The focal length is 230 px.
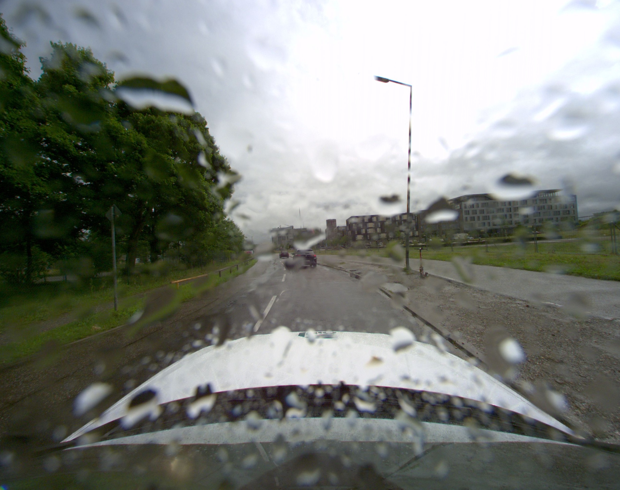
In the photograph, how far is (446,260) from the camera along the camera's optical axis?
13.6 m

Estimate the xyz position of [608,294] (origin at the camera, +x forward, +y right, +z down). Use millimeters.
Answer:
(4730, 6000, 1024)

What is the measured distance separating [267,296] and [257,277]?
5.96 m

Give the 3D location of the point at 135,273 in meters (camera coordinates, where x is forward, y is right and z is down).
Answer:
(17.96, -13.88, 2.30)

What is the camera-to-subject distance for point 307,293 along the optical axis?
7609mm

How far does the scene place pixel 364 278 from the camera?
10772mm

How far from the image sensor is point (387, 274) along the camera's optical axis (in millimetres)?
11763

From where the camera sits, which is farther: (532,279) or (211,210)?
(211,210)

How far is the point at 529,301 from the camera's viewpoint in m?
4.97

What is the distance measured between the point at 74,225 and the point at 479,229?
32529 mm

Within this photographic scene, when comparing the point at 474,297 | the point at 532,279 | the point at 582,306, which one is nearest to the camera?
the point at 582,306

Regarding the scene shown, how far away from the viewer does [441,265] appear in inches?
464

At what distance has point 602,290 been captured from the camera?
16.8ft

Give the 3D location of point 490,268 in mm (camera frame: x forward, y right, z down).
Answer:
(9568, 7274, 1020)

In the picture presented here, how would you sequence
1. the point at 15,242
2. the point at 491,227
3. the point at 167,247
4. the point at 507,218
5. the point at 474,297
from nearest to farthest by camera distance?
the point at 474,297 → the point at 491,227 → the point at 15,242 → the point at 167,247 → the point at 507,218

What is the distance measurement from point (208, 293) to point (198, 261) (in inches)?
877

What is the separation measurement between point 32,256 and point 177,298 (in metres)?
19.7

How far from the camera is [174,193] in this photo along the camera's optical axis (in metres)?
13.4

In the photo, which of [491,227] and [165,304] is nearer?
[165,304]

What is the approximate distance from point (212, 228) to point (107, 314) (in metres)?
9.58

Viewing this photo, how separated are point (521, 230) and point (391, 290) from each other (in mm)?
13014

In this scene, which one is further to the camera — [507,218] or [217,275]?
[507,218]

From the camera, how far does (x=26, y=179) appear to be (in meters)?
8.81
